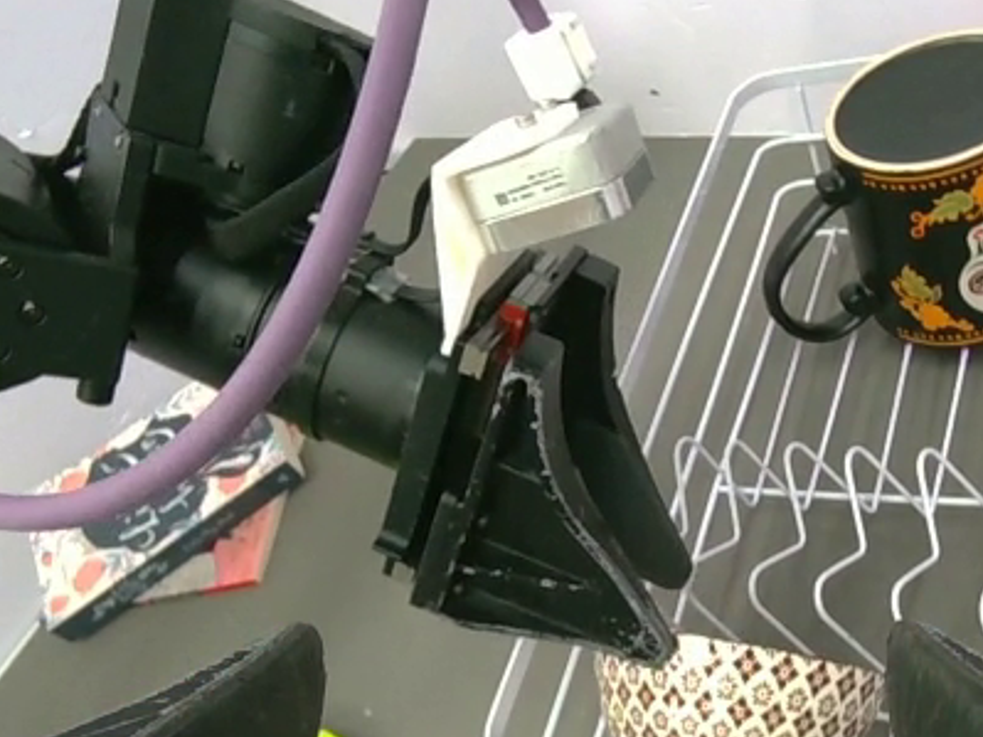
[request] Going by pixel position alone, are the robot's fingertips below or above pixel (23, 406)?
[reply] below
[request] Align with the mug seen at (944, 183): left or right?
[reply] right
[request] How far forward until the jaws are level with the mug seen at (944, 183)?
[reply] 29.9 cm
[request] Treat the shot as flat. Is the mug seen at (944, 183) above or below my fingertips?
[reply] above
